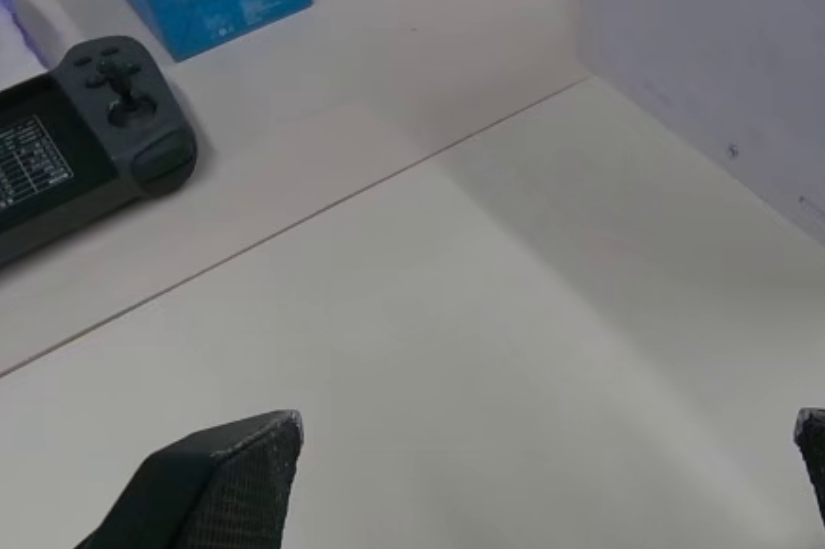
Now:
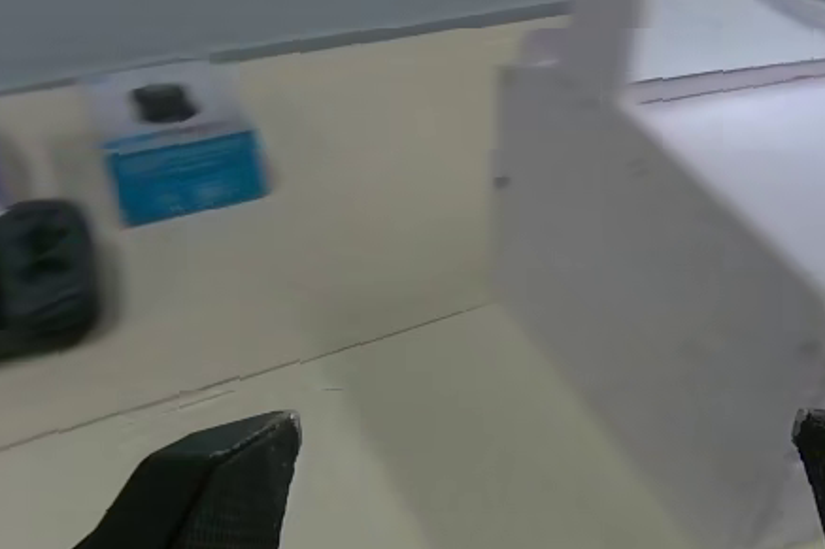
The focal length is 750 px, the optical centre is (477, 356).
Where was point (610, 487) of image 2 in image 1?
[762, 234]
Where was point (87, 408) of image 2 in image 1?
[215, 248]
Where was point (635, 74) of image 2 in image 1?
out of view
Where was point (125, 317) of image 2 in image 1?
[217, 155]
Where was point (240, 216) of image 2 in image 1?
[292, 29]
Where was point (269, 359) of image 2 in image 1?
[378, 169]
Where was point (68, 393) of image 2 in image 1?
[190, 237]
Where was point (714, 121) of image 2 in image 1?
out of view
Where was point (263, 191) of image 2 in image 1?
out of view
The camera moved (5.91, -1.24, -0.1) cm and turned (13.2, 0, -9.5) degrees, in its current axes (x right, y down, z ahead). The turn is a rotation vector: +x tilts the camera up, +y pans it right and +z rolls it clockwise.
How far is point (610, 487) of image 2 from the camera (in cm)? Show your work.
In image 1: (762, 234)
Lens distortion: small
Without the rotation = (762, 234) rotated by (-13.2, 0, 9.5) degrees = (763, 456)
Parallax in x = 763 - 610 = 153 px
Pixels from centre = 763 - 477 = 286 px
Depth = (focal length · move right - pixels from centre · move ahead) / parallax = (750 · 5.91 - 286 · (-0.1)) / 153 = (4432.5 - (-28.6)) / 153 = 4461.1 / 153 = 29.2 cm
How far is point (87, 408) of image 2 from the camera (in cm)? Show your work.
In image 1: (215, 248)
Lens distortion: small
Without the rotation = (215, 248) rotated by (-13.2, 0, 9.5) degrees = (225, 380)
Parallax in x = 225 - 87 = 138 px
Pixels from centre = 225 - 477 = -252 px
Depth = (focal length · move right - pixels from centre · move ahead) / parallax = (750 · 5.91 - (-252) · (-0.1)) / 138 = (4432.5 - 25.2) / 138 = 4407.3 / 138 = 31.9 cm
